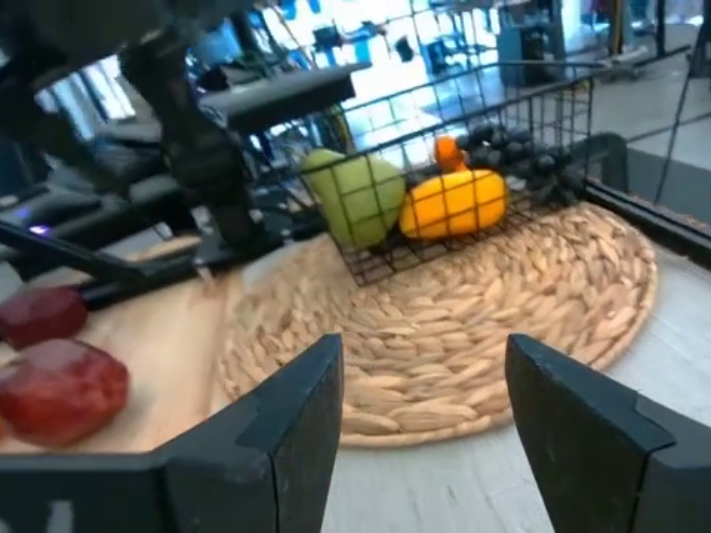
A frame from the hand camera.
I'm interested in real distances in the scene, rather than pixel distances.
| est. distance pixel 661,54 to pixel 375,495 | 4.827 meters |
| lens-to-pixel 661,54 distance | 3.870 meters |
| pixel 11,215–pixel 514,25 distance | 4.630 meters |
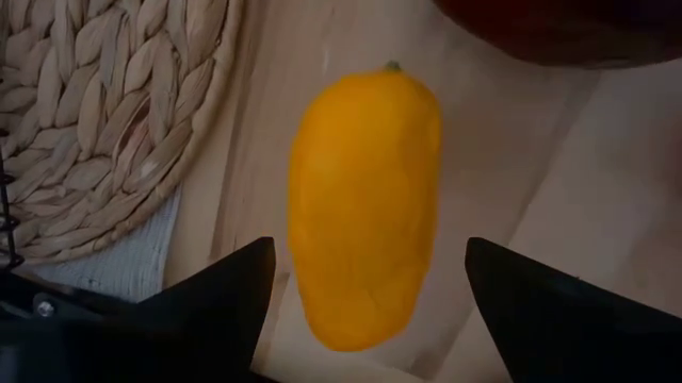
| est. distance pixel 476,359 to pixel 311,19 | 0.184 meters |
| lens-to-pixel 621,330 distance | 0.055 meters |
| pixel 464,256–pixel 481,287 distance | 0.070 meters |
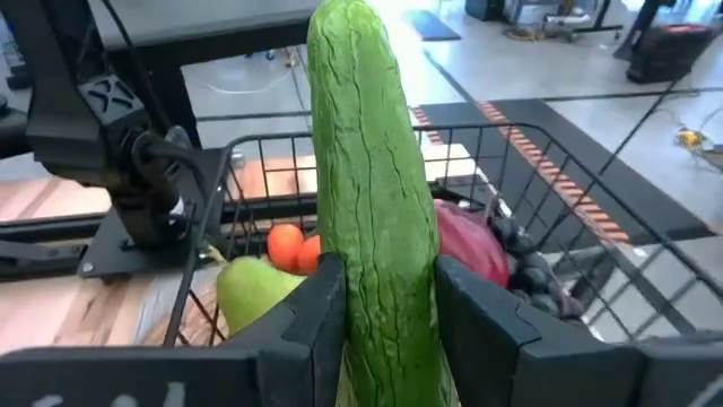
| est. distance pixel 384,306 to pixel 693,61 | 3.922 meters |
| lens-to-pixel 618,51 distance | 3.355 meters |
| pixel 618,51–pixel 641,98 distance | 0.962 meters |
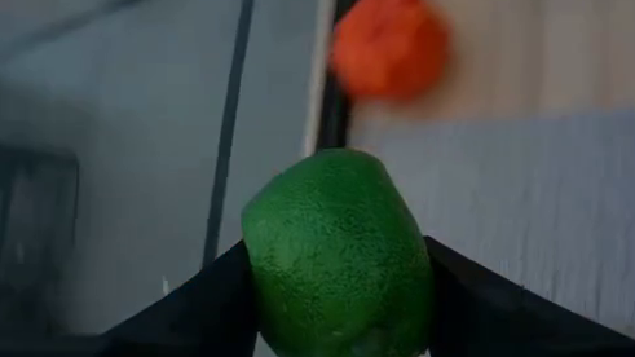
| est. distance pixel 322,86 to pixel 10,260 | 2.946 meters |
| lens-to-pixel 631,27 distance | 0.234 meters |
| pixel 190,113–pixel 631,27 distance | 1.742 meters |
